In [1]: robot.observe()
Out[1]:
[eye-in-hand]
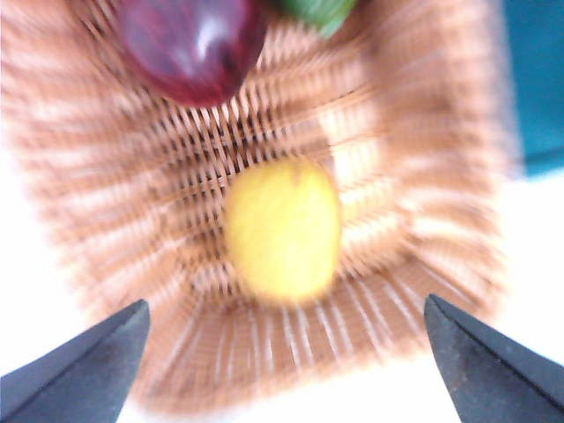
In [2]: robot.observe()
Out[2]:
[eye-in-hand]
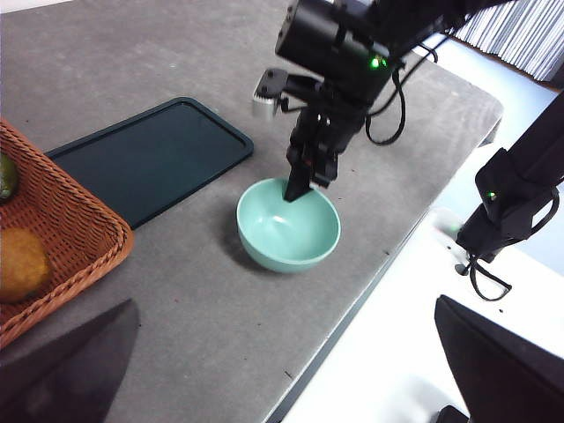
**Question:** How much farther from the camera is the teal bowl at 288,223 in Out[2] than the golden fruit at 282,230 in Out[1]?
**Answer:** 0.323 m

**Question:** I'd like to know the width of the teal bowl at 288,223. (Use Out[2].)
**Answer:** about 0.121 m

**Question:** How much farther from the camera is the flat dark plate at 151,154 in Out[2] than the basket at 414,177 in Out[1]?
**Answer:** 0.359 m

